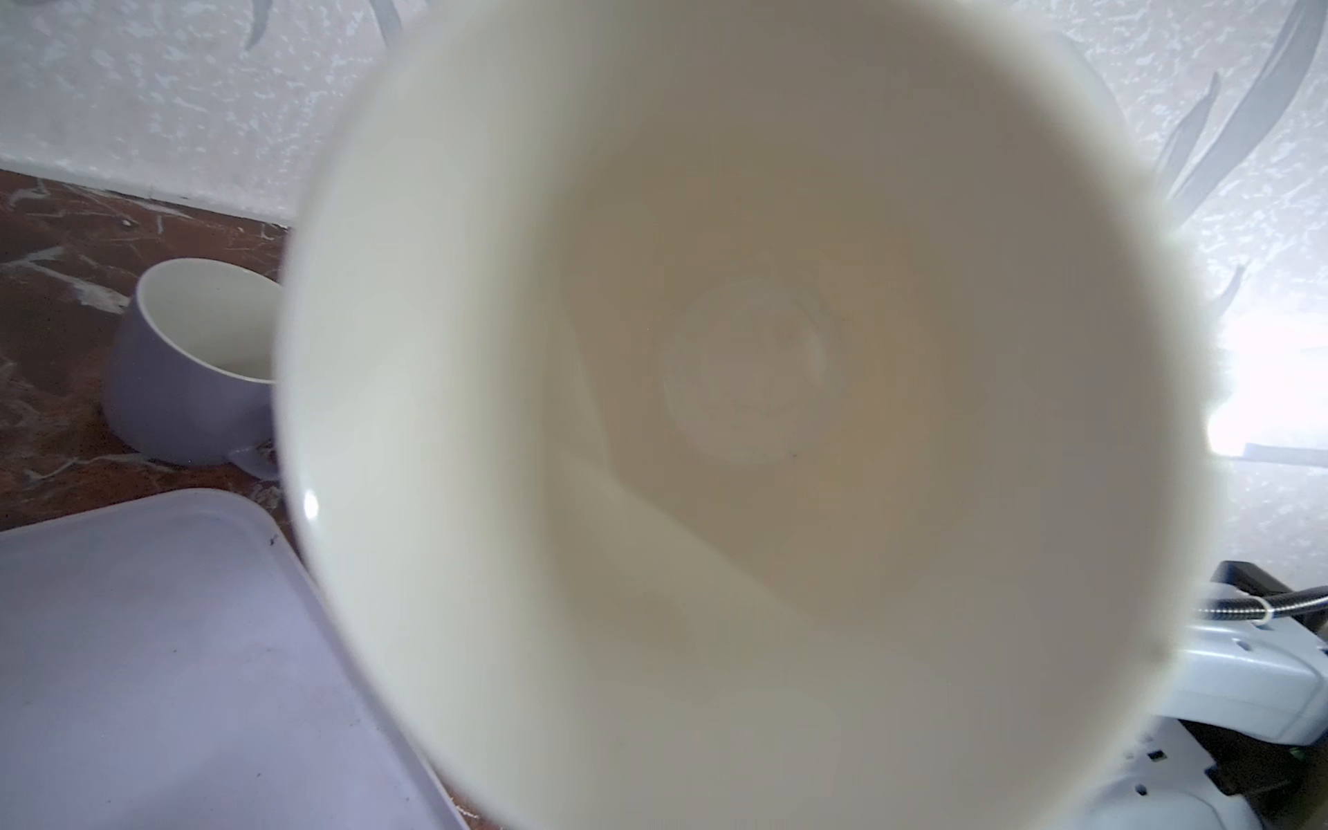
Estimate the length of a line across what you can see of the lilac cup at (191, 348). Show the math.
True size ≈ 11.4 cm
Edge pixels: (190, 465), (193, 258)
Apparent size = sqrt((193 - 190)^2 + (465 - 258)^2) = 207 px
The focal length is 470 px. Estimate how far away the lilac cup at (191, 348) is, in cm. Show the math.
Distance = focal length * true size / apparent size = 470 * 11.4 / 207 = 25.9 cm
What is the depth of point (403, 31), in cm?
44.0
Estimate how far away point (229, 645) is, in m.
0.248
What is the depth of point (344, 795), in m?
0.246
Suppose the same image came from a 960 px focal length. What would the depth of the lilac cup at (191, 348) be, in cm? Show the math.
Distance = focal length * true size / apparent size = 960 * 11.4 / 207 = 52.9 cm
